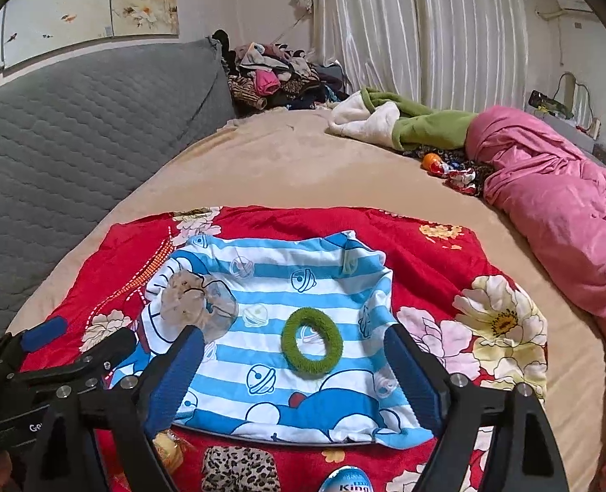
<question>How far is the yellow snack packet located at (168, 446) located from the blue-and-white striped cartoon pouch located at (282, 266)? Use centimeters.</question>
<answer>about 26.9 centimeters</answer>
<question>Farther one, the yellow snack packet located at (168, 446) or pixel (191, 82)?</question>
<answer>pixel (191, 82)</answer>
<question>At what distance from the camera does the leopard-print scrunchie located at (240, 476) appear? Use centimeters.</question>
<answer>about 15.0 centimeters</answer>
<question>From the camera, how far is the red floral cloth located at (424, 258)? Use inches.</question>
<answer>about 13.1 inches</answer>
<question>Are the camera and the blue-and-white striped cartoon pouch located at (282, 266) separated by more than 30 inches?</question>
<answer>no</answer>
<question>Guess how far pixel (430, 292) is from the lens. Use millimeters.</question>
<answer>about 310 millimeters</answer>
